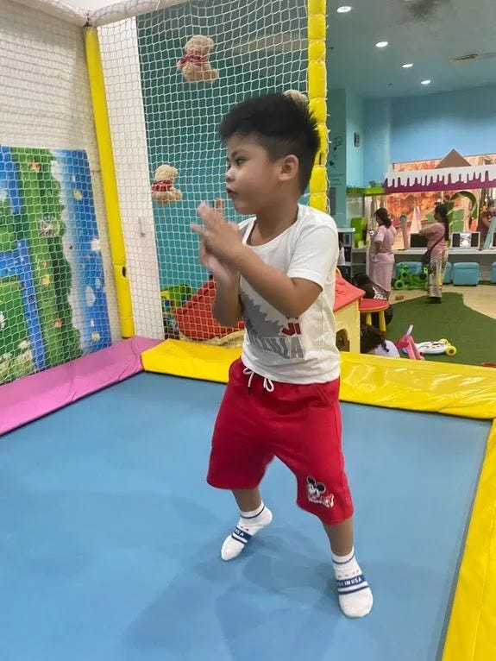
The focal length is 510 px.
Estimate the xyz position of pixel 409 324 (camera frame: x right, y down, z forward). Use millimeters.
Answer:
(1549, -62, 4875)

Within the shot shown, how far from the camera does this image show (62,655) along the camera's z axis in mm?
1028

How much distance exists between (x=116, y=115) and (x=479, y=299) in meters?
4.89

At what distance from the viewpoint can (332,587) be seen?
118 cm

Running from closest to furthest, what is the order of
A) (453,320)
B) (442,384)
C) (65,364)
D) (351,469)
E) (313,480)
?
(313,480), (351,469), (442,384), (65,364), (453,320)

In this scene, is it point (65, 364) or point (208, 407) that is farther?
point (65, 364)

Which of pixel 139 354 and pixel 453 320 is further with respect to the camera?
pixel 453 320

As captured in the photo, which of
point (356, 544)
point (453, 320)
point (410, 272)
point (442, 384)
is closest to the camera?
point (356, 544)

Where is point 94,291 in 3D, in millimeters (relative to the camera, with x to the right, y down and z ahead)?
(-891, -228, 2947)

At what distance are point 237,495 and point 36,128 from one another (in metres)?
2.17

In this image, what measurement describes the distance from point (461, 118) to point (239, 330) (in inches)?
290

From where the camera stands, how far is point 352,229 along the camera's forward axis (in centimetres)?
704

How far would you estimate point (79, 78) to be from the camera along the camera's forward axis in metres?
2.78

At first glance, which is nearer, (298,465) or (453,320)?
(298,465)

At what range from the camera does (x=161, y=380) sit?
2576 mm

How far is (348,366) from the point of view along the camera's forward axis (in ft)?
7.84

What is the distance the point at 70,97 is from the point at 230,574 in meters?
2.56

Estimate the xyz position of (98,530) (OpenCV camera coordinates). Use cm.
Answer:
(-42, 56, 142)

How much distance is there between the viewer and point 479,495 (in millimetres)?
1427

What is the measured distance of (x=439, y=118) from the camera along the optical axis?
843cm

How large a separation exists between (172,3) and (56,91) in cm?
74

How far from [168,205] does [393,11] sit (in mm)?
3373

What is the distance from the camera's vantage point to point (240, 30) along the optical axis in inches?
134
